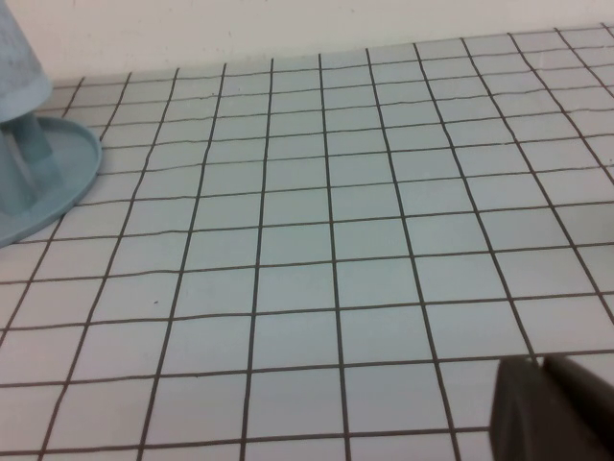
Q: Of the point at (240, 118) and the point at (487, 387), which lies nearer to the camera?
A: the point at (487, 387)
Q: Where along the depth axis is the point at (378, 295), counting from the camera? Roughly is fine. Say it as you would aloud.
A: three hundred seven millimetres
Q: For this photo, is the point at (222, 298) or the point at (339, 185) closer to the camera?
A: the point at (222, 298)
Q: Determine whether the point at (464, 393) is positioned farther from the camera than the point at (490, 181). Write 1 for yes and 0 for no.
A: 0
